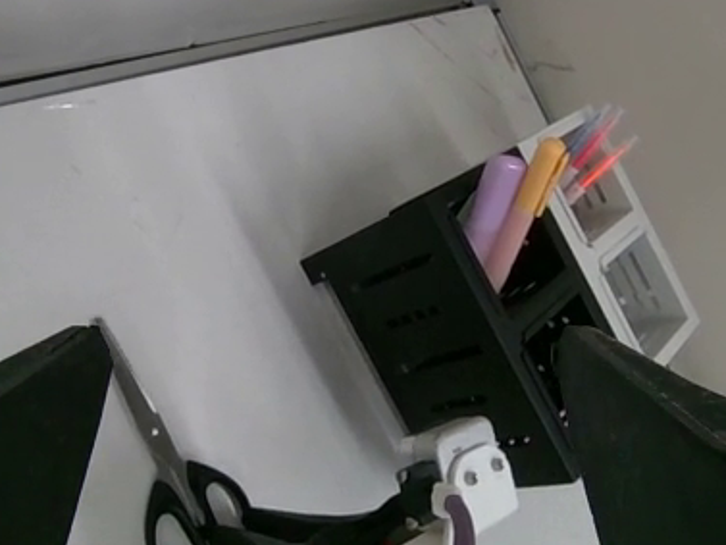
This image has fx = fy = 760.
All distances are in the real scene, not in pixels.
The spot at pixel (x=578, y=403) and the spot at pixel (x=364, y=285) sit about 14 inches from each other.
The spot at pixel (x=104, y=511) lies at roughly 16 inches from the camera.
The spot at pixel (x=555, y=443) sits 17 inches from the camera.
